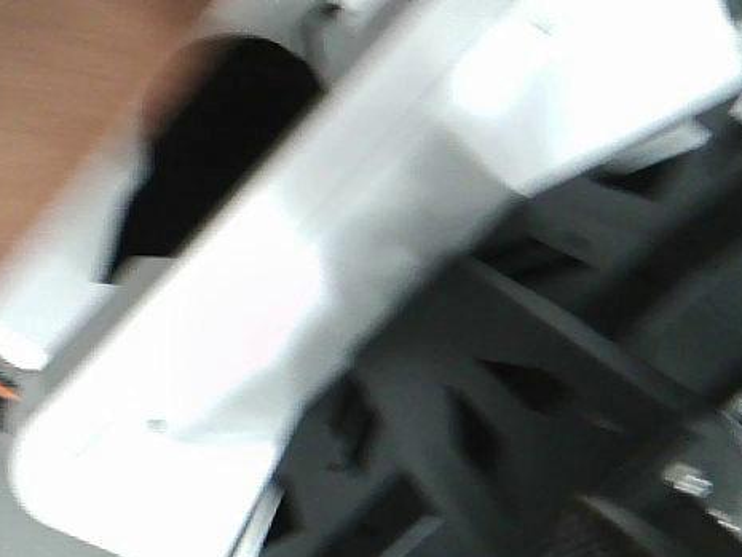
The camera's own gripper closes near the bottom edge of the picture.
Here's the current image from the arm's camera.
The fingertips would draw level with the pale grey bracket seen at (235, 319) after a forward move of 0.319 m.
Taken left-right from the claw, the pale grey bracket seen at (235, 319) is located 0.012 m to the left.
